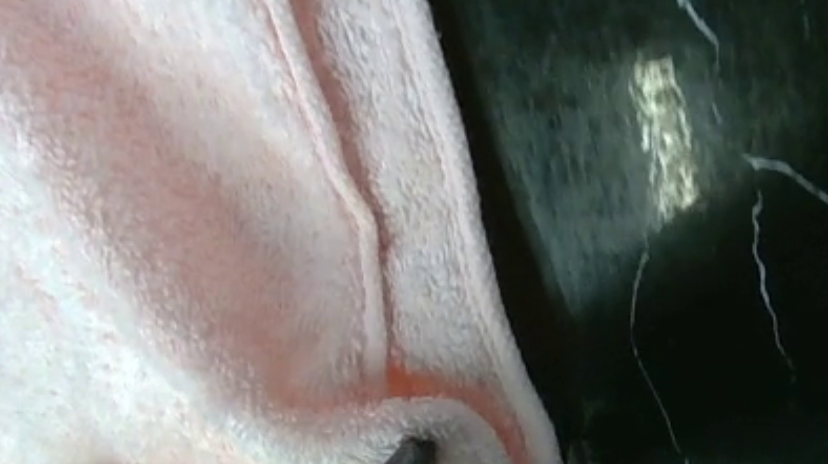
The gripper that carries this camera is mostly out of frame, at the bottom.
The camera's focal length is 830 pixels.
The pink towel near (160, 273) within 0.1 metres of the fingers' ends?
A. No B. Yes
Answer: B. Yes
